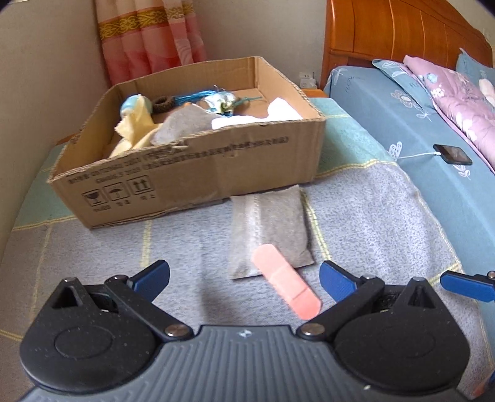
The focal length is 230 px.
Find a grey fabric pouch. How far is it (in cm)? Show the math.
Location: (269, 229)
Endpoints: (230, 238), (307, 225)
Size in pixels = √((307 - 230)² + (238 - 225)²) = 78 px
Real size ≈ 6.4 cm
Depth = focal length · real size / size in pixels = 230 · 6.4 / 78 = 18.9 cm
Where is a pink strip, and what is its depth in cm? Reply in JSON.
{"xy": [286, 280], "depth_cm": 16.2}
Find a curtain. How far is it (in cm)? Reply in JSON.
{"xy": [148, 34], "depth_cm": 51.2}
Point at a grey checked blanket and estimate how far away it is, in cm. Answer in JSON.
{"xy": [371, 216], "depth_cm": 19.8}
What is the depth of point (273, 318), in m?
0.152
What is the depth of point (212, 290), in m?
0.168
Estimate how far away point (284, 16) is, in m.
0.814
